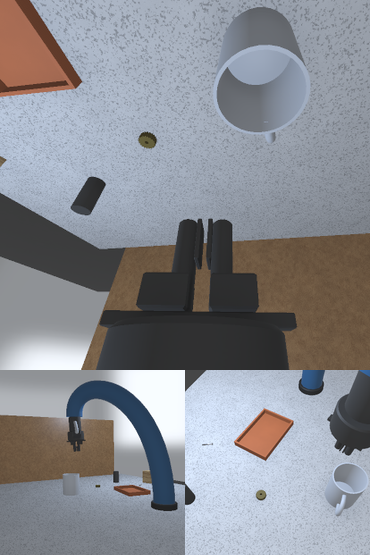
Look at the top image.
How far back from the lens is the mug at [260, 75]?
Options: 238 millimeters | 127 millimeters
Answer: 238 millimeters
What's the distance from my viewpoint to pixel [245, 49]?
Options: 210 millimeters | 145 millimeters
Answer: 145 millimeters
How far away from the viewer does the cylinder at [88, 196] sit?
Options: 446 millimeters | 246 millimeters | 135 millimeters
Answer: 446 millimeters
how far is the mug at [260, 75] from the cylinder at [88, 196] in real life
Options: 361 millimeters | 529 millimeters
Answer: 361 millimeters
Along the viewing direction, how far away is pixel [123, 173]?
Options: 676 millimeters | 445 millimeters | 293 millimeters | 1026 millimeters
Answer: 445 millimeters
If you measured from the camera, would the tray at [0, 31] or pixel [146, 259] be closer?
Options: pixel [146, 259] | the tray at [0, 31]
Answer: the tray at [0, 31]
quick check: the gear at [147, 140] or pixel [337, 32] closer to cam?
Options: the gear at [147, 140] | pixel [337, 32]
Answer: pixel [337, 32]
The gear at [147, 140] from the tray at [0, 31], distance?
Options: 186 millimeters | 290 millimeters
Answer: 186 millimeters
